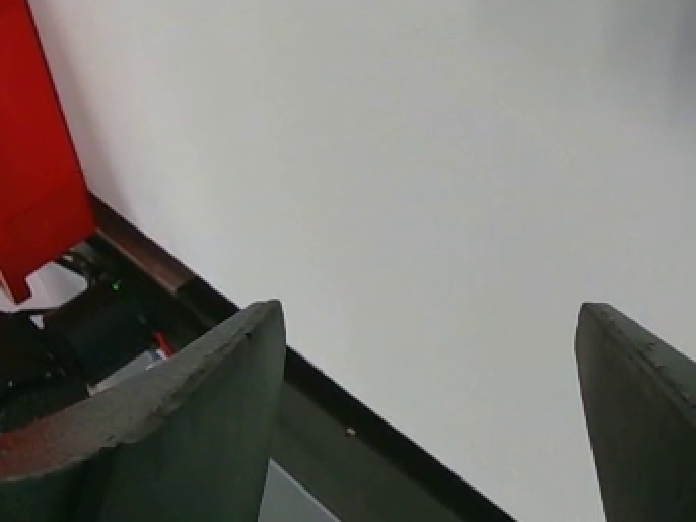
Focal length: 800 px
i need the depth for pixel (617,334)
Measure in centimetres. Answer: Its depth is about 12 cm.
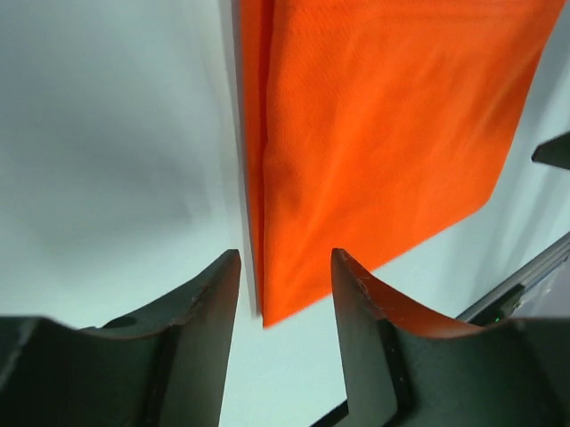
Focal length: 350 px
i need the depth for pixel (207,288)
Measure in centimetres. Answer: Its depth is about 10 cm.
